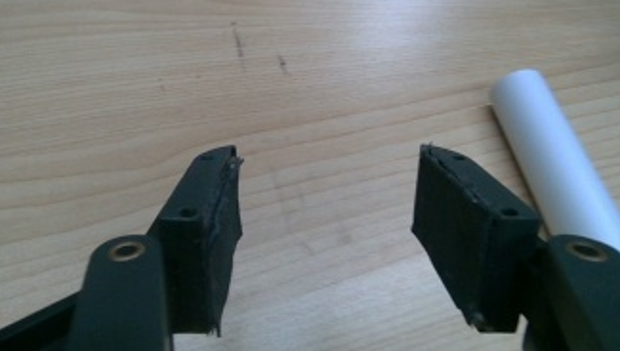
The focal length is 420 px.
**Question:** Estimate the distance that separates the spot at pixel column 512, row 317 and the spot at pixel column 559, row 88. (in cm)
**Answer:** 20.1 cm

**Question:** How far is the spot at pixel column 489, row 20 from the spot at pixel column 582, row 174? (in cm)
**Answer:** 12.9 cm

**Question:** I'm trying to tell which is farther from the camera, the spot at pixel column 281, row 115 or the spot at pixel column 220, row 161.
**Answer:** the spot at pixel column 281, row 115

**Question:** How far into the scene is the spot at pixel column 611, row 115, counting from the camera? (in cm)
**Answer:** 22.9 cm

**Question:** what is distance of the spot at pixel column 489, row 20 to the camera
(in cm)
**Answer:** 26.3 cm

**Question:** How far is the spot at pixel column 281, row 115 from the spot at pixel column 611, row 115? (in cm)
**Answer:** 17.8 cm

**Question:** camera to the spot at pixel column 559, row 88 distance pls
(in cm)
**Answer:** 23.6 cm

